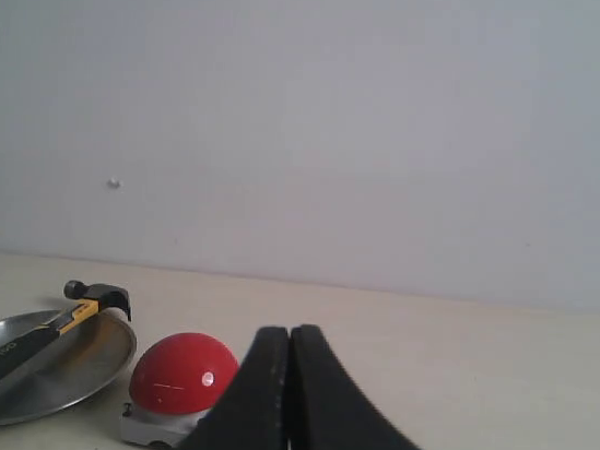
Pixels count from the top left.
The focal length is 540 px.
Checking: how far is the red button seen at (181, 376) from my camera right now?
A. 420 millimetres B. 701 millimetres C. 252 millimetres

A.

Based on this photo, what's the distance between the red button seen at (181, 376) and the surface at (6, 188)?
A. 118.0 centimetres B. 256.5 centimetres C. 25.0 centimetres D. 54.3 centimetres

D.

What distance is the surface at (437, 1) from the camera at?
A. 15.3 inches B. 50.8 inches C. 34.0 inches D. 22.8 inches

D.

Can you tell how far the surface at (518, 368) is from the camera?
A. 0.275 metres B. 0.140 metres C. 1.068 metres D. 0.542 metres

D.

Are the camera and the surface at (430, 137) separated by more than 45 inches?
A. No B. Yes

A.

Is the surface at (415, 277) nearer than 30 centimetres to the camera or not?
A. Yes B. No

B.

